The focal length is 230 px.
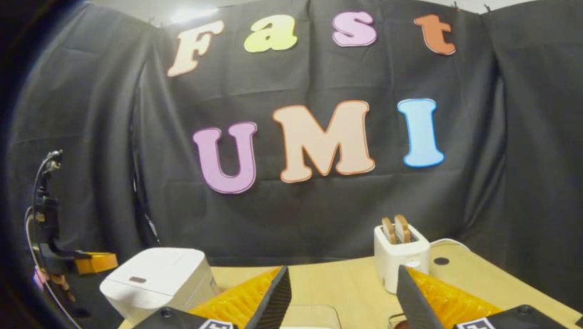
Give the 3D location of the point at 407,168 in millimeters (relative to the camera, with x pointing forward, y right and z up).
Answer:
(795, 443, -13)

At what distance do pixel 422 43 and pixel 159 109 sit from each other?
47.93 inches

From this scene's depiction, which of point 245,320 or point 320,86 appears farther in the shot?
point 320,86

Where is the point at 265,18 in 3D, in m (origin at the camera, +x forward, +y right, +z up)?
(0.837, -0.171, 0.743)

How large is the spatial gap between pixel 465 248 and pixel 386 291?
0.397m

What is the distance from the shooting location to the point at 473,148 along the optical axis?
71.3 cm

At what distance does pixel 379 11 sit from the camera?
0.815 meters

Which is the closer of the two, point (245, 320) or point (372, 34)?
point (245, 320)

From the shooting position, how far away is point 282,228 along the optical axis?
0.877 metres

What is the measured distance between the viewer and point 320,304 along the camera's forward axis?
1.672 feet

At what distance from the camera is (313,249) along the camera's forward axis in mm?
870

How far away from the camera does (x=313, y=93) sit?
2.761 feet

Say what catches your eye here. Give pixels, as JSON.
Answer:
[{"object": "cooker", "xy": [157, 277]}]

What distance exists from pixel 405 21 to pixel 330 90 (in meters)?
0.598

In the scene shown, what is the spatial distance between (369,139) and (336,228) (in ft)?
1.369

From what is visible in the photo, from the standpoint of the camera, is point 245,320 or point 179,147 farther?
point 179,147

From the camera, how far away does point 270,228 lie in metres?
0.883

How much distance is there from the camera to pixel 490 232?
0.693 metres
